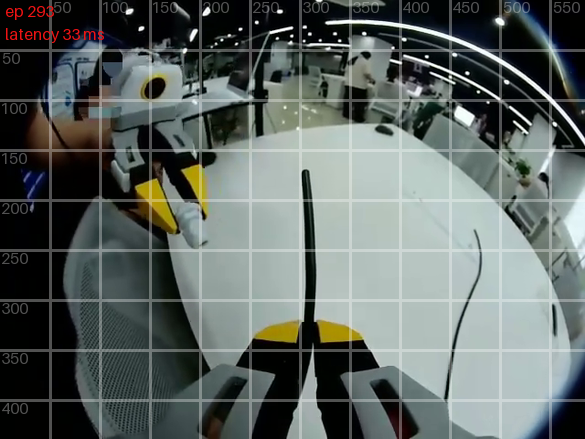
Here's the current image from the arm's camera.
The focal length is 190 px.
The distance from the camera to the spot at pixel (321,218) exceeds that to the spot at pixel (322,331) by 30 centimetres.
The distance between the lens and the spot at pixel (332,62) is 394 centimetres.
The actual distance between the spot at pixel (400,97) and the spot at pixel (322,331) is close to 324 centimetres.
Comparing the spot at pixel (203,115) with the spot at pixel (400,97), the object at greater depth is the spot at pixel (400,97).
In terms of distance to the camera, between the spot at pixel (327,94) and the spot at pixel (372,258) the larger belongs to the spot at pixel (327,94).
